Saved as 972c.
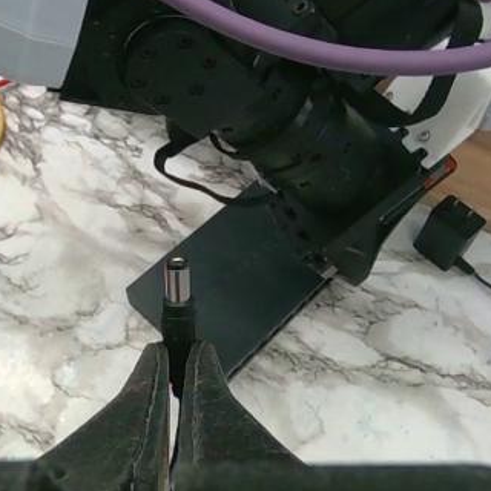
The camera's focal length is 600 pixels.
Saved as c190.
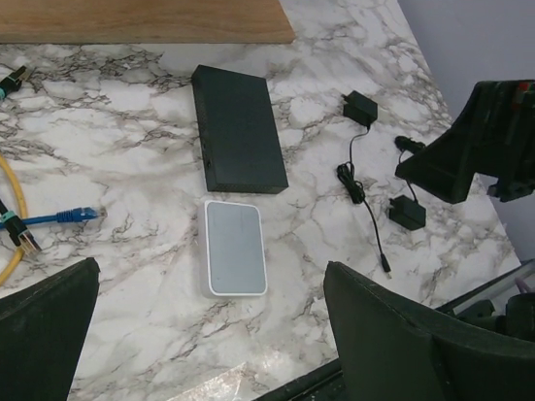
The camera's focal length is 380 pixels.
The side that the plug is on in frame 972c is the right.
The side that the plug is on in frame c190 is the right.
